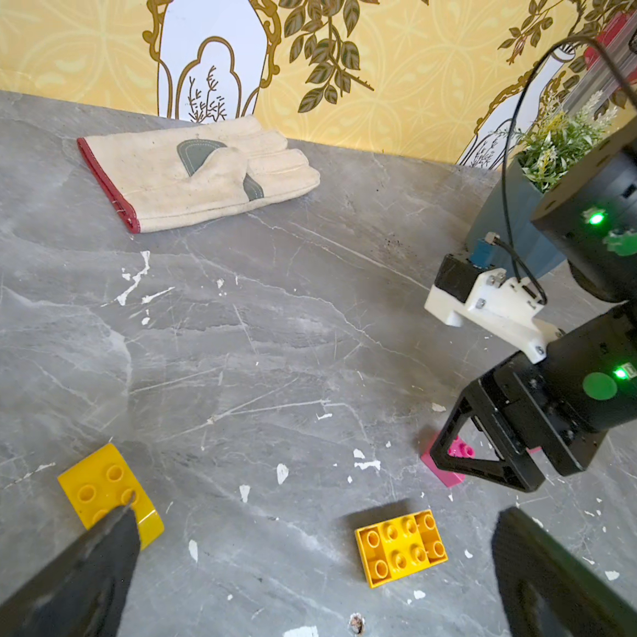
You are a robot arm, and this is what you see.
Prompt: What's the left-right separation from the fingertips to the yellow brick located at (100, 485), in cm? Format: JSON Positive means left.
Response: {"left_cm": 12.1}

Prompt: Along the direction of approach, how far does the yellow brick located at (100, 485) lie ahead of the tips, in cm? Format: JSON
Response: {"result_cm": 8.6}

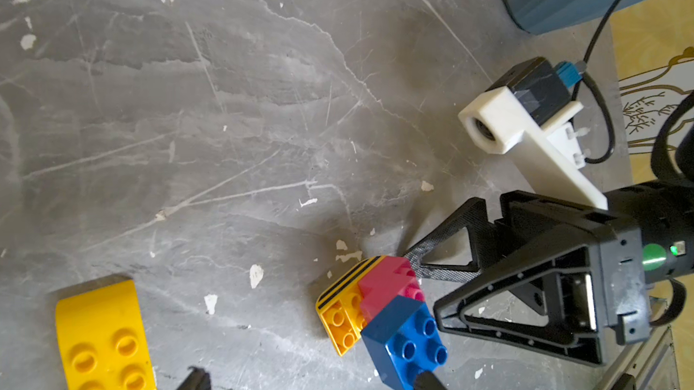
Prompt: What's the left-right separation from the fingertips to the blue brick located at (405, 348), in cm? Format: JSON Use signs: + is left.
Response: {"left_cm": -5.0}

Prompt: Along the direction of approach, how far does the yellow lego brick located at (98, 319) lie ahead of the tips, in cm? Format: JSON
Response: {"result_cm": 4.6}

